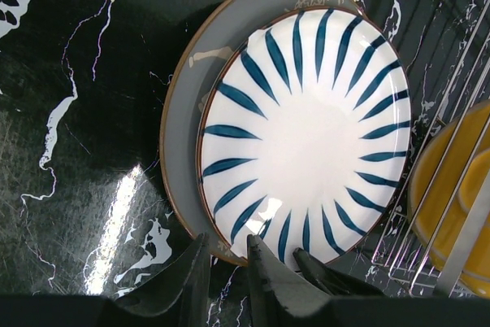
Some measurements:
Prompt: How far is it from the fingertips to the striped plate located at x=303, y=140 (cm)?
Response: 12.7 centimetres

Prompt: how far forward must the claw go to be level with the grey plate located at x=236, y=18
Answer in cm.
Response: 11.3 centimetres

